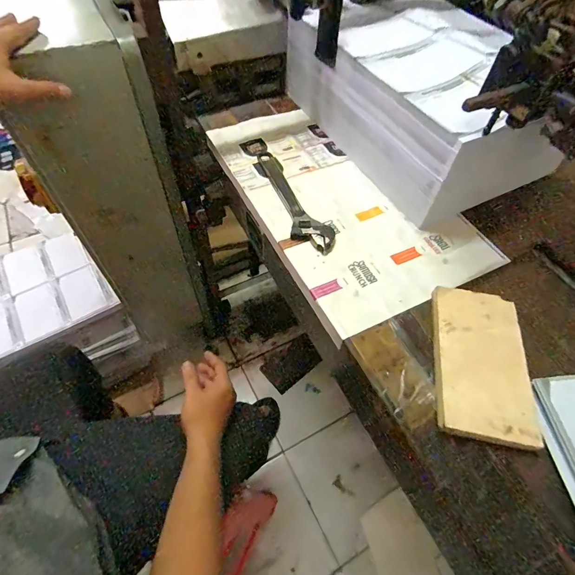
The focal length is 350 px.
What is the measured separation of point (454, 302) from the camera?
44.3cm

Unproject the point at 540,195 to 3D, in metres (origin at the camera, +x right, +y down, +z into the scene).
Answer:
(0.392, -0.142, 0.538)

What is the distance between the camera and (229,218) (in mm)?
1321

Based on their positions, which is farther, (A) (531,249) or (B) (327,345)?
(B) (327,345)

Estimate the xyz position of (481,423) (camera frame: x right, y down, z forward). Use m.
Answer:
(0.203, 0.142, 0.363)

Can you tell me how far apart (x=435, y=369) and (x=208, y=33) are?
0.65 meters

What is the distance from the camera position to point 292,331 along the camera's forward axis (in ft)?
3.82

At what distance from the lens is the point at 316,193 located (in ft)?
1.88

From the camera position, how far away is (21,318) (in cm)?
81.3

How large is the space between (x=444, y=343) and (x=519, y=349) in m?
0.09

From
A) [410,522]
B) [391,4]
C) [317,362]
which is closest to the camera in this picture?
[391,4]

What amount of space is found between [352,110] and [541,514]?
593 mm

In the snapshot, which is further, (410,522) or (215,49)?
(410,522)

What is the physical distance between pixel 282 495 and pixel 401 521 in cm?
30.8

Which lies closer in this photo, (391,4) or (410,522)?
(391,4)

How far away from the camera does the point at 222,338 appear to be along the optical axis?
3.813ft

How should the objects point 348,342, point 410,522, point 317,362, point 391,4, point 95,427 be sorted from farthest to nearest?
point 317,362
point 410,522
point 391,4
point 95,427
point 348,342

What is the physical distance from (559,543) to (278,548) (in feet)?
2.30

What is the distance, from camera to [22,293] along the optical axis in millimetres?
848

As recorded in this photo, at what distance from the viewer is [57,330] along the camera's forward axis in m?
0.80

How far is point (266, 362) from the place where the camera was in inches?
44.30

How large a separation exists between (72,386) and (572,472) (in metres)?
0.86

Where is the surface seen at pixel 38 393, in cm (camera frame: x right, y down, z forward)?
(-53.3, 22.8, 74.7)
